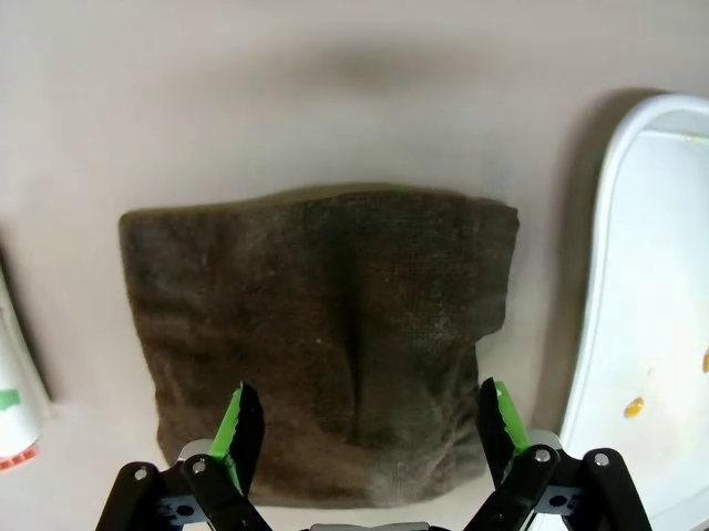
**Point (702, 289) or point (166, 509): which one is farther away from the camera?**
Point (702, 289).

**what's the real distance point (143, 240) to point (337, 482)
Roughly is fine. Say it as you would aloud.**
Fourteen centimetres.

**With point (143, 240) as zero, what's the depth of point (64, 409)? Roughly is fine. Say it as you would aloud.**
Four centimetres.

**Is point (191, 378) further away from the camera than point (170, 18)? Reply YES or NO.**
YES.

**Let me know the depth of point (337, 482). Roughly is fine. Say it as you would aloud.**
Eighteen centimetres.

